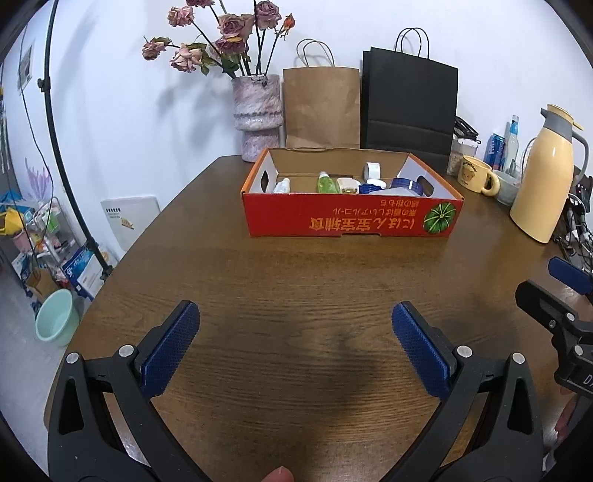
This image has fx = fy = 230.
distance from camera to pixel (401, 304) - 0.10 meters.
pixel (318, 367) depth from viewpoint - 0.17 meters.
pixel (325, 320)/pixel (299, 420) closer to camera - Pixel (299, 420).
straight-line distance pixel (177, 92) to pixel (274, 134) - 0.38 meters.
pixel (325, 320) to pixel (143, 112) dist - 0.87 meters.
range to pixel (177, 92) - 0.56 meters.
